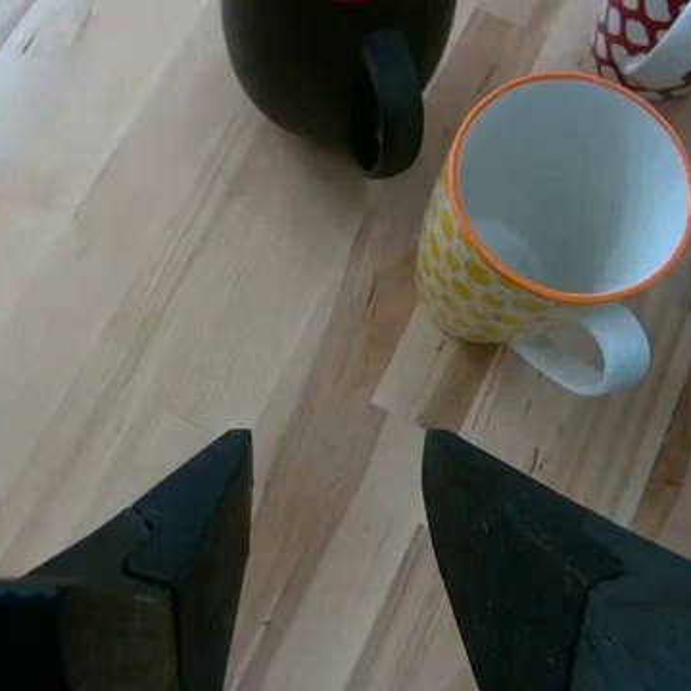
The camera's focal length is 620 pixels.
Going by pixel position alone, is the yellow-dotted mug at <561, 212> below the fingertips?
No.

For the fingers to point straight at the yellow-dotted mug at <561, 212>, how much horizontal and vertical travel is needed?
109 mm to the right, 20 mm up.

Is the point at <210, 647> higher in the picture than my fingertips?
No.

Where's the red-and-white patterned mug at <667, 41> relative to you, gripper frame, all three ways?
135 mm to the right, 87 mm up, 170 mm forward.

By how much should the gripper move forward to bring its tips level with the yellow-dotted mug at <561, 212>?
183 mm.

